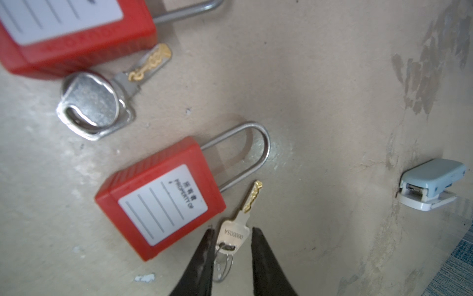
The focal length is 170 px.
Which edge of the key at <94, 110>, right or left as the camera sees it, should a person grab to hold it at the end nearest the gripper?
[A] left
[B] right
B
In a top-to-bottom list of what's in the photo, would the padlock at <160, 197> be placed after the key at <94, 110>?
[A] yes
[B] no
A
In OpenGL-style texture coordinates with v = 0 at the bottom of the image, which has the greater v, the padlock or the key at <94, 110>?
[A] the padlock
[B] the key
B
Which way, left or right, is the wrong direction to pan the camera to centre the key at <94, 110>?
[A] right
[B] left
A
